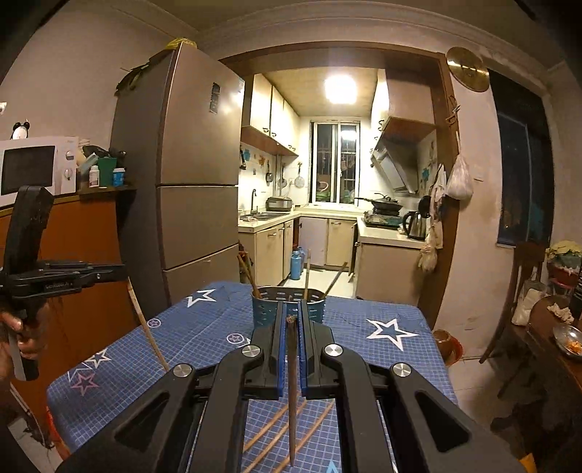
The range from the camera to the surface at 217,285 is 32.3 inches.
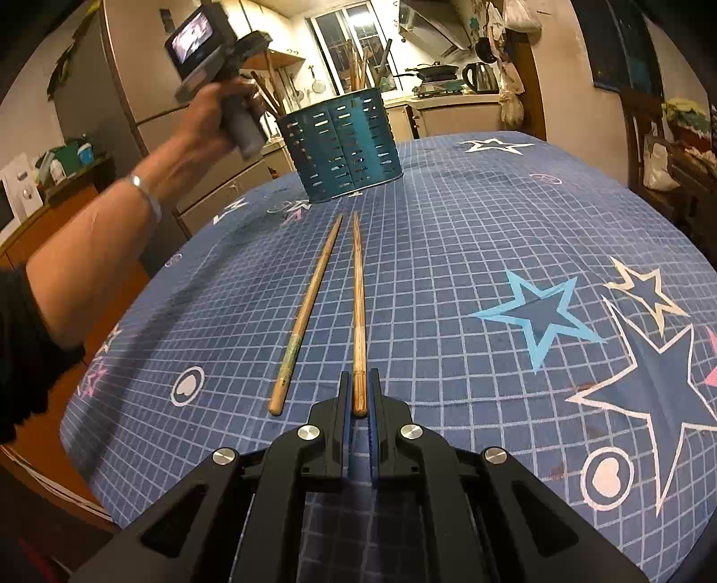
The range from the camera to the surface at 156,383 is 7.4 inches.
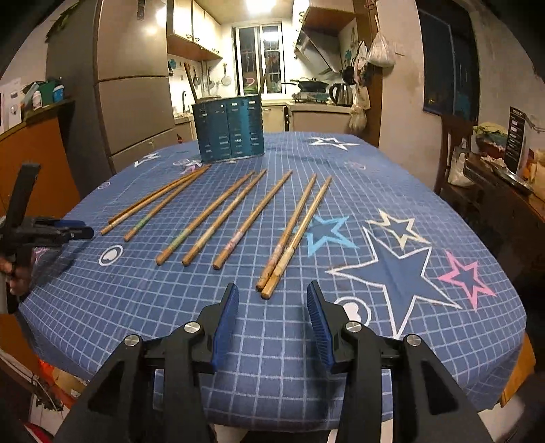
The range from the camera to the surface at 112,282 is 6.3 inches.
